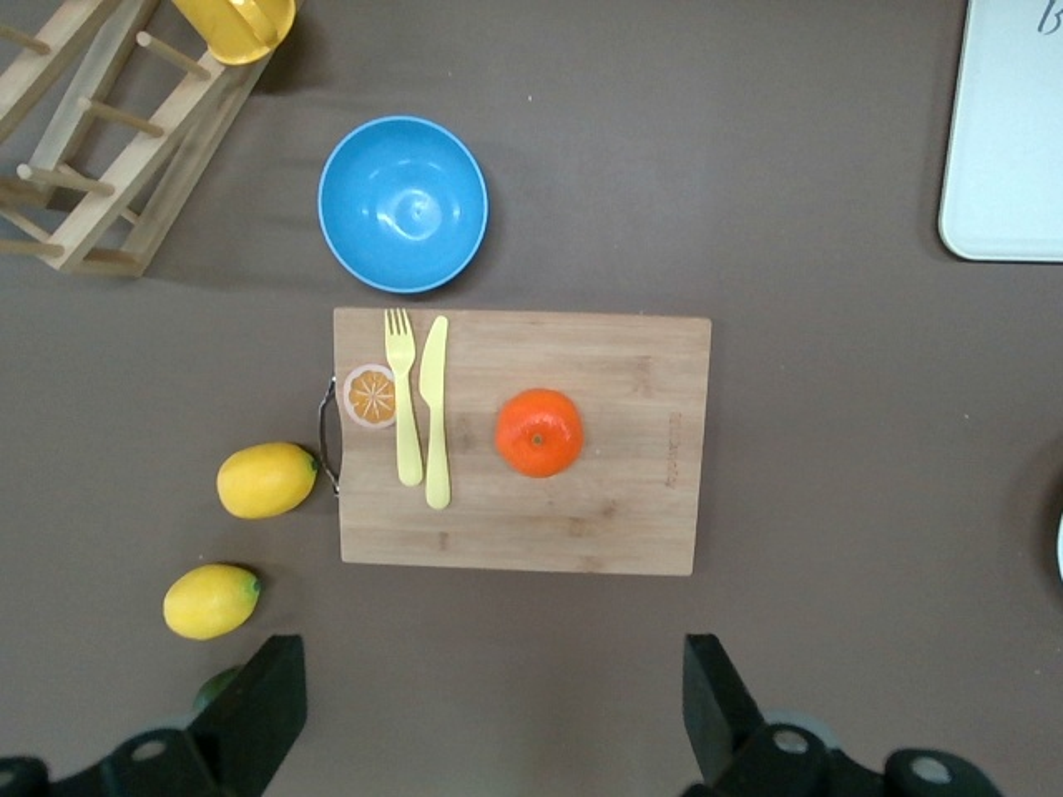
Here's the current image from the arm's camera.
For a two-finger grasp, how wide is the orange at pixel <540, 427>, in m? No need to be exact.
0.07 meters.
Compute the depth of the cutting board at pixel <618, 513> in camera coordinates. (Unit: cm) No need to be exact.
59 centimeters.
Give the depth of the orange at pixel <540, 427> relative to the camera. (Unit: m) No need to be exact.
0.52 meters.
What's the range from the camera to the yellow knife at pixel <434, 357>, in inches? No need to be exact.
22 inches.
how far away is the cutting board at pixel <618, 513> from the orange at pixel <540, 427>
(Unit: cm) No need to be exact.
13 centimeters.
